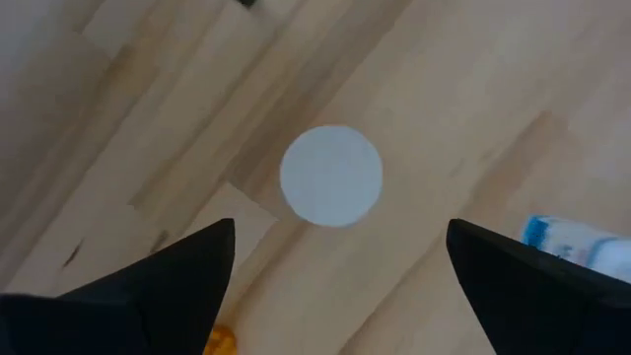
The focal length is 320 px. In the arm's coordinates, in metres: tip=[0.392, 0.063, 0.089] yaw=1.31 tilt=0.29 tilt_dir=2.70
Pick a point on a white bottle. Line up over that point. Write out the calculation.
White bottle: pixel (590, 247)
Where the gripper would land: (337, 219)
Gap right in the image ≈ 0.135 m
Gap up in the image ≈ -0.021 m
Image right, in the arm's axes = (cos(yaw), sin(yaw)) = (cos(1.31), sin(1.31)) = (0.258, 0.966)
Image up, in the arm's axes = (-sin(yaw), cos(yaw)) = (-0.966, 0.258)
Move = gap right × image right + gap up × image up = 0.135 × (0.258, 0.966) + (-0.021) × (-0.966, 0.258) = (0.055, 0.125) m
New position = tip + move = (0.392, 0.063) + (0.055, 0.125) = (0.447, 0.188) m
Length of the move = √(0.055² + 0.125²) = 0.137 m
Lined up before moving (within 0.02 m)? 0.137 ≥ 0.02, so no
